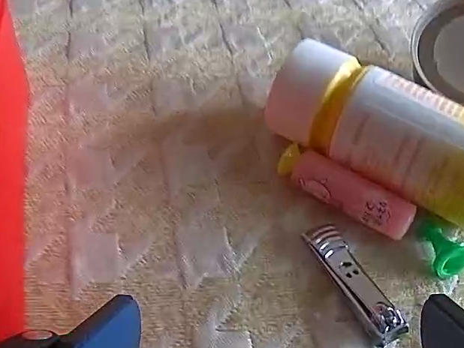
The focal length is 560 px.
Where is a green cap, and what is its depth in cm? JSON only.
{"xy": [446, 252], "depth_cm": 21.2}
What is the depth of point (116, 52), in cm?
28.8
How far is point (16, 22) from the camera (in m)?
0.301
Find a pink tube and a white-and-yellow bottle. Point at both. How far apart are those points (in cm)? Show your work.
Pink tube: at (352, 199), depth: about 22.4 cm
White-and-yellow bottle: at (401, 143), depth: about 21.3 cm
Gap in the image plane: about 2.8 cm
Depth gap = 22.4 - 21.3 = 1.1 cm
Distance = sqrt(gap in the image plane^2 + depth gap^2) = sqrt(2.8^2 + 1.1^2) = 3.0 cm
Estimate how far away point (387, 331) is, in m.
0.194
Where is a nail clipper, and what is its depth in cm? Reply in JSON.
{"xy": [356, 286], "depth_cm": 20.7}
